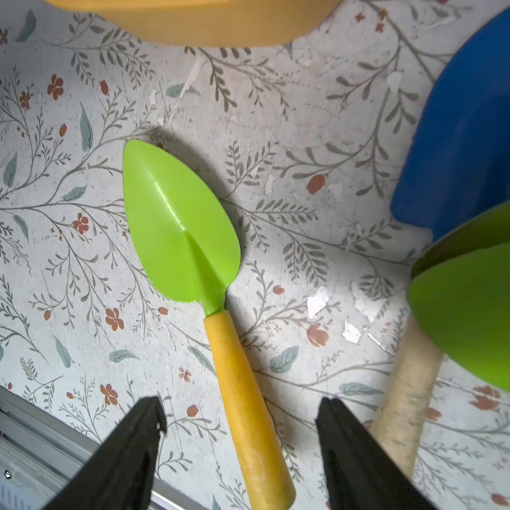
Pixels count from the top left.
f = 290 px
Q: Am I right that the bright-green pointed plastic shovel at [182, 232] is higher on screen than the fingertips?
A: yes
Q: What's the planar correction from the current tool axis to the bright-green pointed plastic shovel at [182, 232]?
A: 40 mm left and 13 mm up
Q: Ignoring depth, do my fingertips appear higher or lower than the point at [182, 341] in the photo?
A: lower
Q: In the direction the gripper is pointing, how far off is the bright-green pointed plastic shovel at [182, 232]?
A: 110 mm
